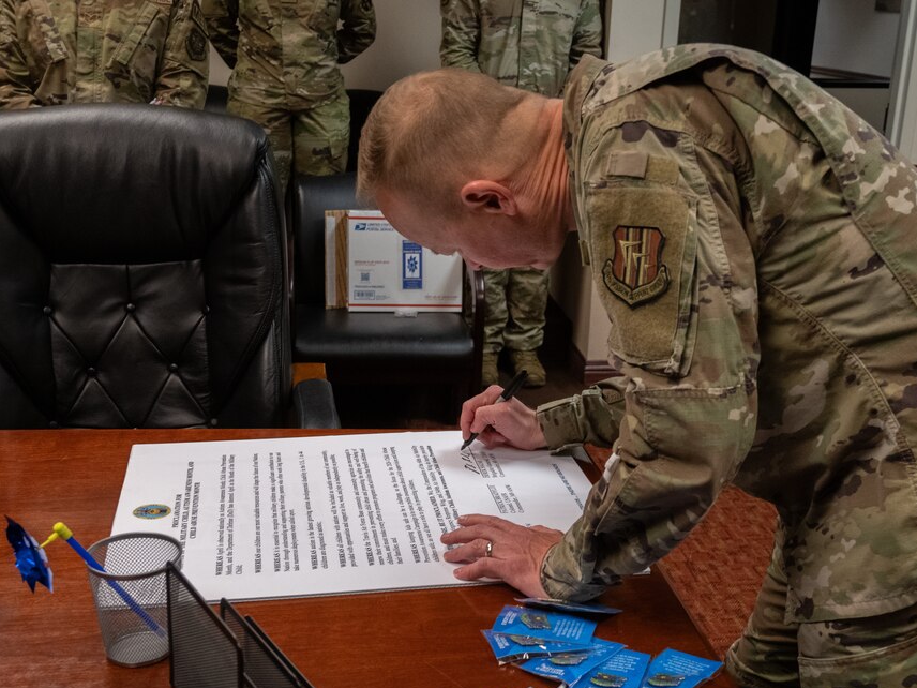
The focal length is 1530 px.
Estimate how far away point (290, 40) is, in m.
3.670
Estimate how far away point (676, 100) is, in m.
1.322
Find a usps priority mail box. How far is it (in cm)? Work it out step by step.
Location: (397, 270)
Edges: (346, 244), (461, 303)
Size in the image = sqrt((461 - 346)^2 + (303 - 244)^2) = 129 px
True size ≈ 29.0 cm
Distance = focal length * true size / size in the image = 1530 * 29.0 / 129 = 344.0 cm
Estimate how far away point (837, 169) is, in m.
1.334
